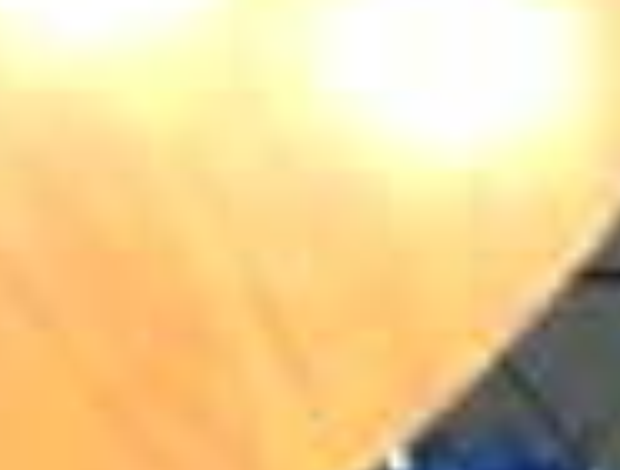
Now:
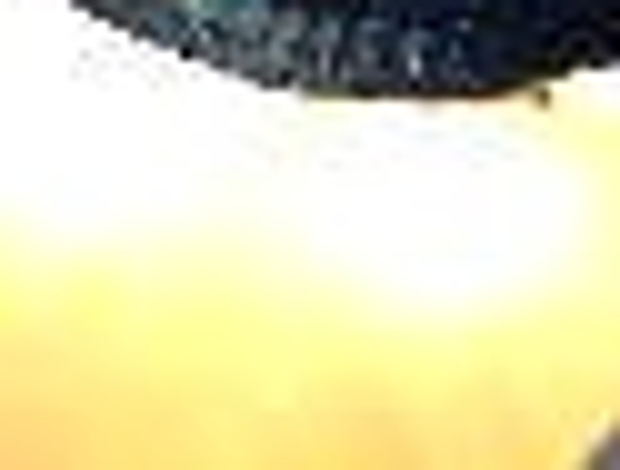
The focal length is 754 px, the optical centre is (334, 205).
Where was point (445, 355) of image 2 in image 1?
[231, 102]
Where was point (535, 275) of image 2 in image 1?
out of view
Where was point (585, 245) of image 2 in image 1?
out of view
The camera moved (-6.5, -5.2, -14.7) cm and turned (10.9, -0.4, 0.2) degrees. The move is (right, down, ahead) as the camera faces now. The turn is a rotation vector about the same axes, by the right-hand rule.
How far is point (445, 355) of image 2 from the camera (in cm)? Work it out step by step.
Same point in image 1: (231, 102)
Lens distortion: small
Without the rotation = (231, 102) rotated by (-10.9, 0.4, -0.2) degrees = (237, 246)
Parallax in x = 237 − 445 = -208 px
Pixels from centre = 237 − 334 = -97 px
Depth = (focal length × move right − pixels from centre × move ahead) / parallax = (754 × (-6.5) − (-97) × (-14.7)) / (-208) = (-4901 − 1425.9) / (-208) = -6326.9 / (-208) = 30.4 cm
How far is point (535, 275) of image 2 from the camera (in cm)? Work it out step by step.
Same point in image 1: out of view, so can't triangulate
Estimated depth ≈ 31.6 cm
